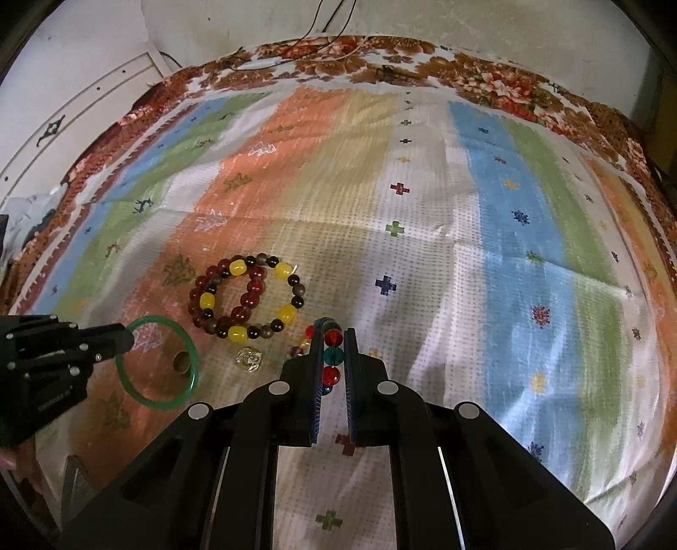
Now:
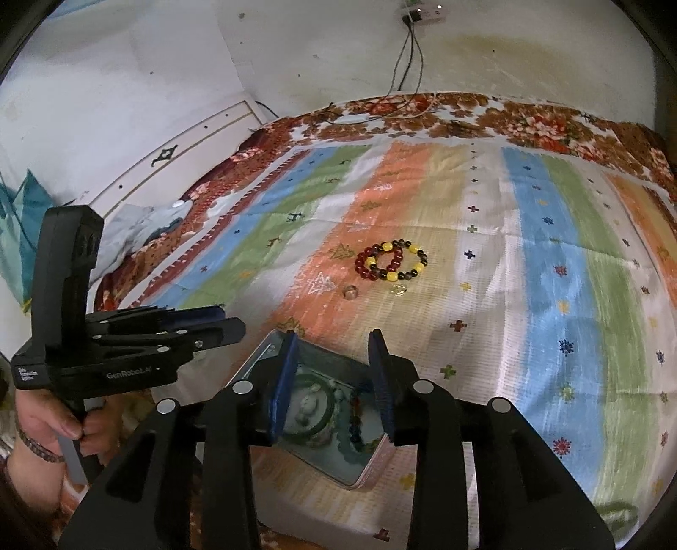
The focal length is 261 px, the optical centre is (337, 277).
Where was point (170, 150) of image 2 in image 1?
[57, 123]
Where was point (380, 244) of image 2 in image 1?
[229, 261]
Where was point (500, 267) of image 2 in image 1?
[442, 312]
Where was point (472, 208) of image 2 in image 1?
[398, 188]
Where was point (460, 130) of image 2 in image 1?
[393, 76]
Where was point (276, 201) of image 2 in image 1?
[134, 179]
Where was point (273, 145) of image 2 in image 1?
[164, 101]
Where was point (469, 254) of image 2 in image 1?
[384, 284]
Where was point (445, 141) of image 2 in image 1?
[370, 87]
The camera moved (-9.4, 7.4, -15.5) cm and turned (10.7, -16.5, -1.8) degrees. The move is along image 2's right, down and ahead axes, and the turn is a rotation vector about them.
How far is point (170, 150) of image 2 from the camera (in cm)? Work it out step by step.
In image 1: (57, 123)
Lens distortion: too large to triangulate
Depth by eye: about 84.2 cm
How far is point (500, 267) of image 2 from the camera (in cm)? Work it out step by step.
In image 1: (442, 312)
Lens distortion: too large to triangulate
Depth by eye: about 29.9 cm
